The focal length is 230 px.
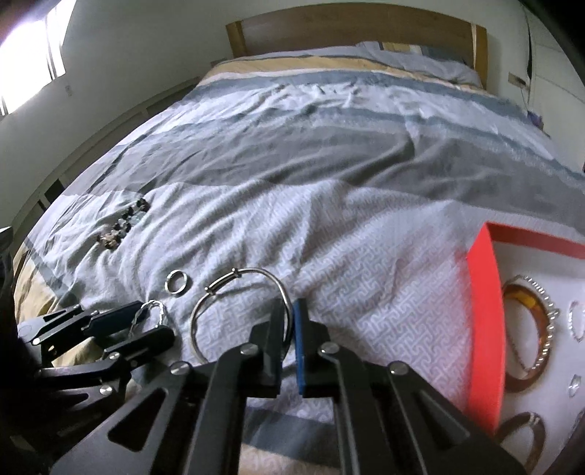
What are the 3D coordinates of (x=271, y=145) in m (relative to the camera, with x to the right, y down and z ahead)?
(-0.023, -0.129, 0.269)

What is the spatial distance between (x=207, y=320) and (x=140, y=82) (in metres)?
1.779

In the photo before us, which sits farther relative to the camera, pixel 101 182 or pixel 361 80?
pixel 361 80

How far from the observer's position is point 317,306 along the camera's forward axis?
12.9cm

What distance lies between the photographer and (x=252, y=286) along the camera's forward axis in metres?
0.143

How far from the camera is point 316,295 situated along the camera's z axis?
0.134 metres

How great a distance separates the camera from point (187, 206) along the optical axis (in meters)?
0.213

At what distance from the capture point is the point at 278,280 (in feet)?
0.453

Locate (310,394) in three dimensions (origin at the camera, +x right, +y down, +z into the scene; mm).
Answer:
(7, 52, 66)

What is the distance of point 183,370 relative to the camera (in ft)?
0.210

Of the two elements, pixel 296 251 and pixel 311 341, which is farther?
pixel 296 251

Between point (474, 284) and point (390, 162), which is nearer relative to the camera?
point (474, 284)

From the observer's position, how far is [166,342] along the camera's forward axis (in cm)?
12.1

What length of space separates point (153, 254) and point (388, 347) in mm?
199

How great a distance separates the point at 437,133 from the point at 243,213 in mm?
311

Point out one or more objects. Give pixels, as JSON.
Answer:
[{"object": "red jewelry box", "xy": [486, 311]}]

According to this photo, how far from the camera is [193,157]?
0.299 metres

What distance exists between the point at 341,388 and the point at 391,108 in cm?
46.2
